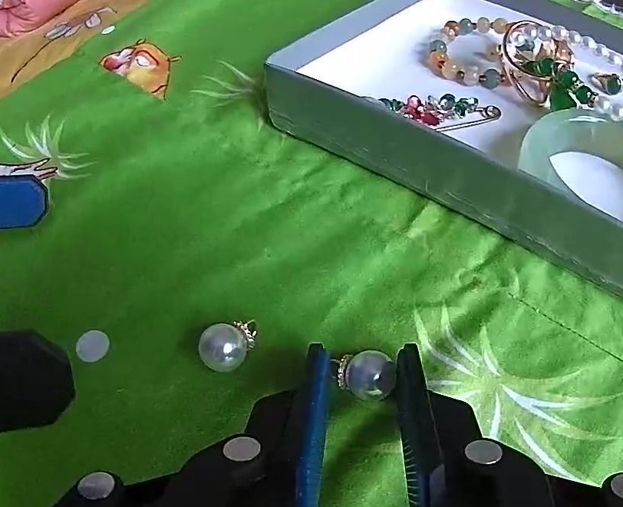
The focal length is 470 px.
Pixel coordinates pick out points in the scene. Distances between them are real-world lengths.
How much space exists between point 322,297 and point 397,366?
1.56 inches

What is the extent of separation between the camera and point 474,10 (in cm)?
25.4

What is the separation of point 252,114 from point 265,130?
0.045ft

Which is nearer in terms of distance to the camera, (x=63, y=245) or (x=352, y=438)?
(x=352, y=438)

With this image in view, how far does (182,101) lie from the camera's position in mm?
218

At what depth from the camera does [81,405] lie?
0.13 m

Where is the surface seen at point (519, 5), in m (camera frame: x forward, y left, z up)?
(0.241, -0.123, 0.152)

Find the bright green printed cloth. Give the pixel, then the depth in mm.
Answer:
(284, 228), 165 mm

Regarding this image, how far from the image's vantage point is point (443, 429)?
0.278 ft

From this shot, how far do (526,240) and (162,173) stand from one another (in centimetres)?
14.3

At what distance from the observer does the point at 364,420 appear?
122 mm

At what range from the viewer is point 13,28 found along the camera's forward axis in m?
0.73

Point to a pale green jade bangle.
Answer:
(610, 176)

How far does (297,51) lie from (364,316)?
4.58 inches

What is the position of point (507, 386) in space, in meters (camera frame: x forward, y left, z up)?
(0.124, -0.055, -0.038)

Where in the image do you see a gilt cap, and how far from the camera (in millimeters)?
[343, 371], 127 millimeters

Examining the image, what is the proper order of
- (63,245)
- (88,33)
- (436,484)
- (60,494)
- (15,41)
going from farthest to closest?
(15,41) → (88,33) → (63,245) → (60,494) → (436,484)

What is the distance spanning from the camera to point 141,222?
172 mm

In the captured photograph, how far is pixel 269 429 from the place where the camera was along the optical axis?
0.09m

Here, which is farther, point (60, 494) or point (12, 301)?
point (12, 301)
